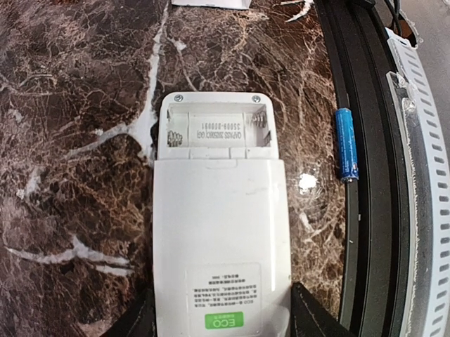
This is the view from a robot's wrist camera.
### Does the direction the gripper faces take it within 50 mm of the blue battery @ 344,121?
nope

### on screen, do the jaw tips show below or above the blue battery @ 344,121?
Below.

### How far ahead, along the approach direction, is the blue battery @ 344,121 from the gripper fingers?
6.4 cm forward.

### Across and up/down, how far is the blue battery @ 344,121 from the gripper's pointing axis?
7.0 cm right, 6.2 cm up.

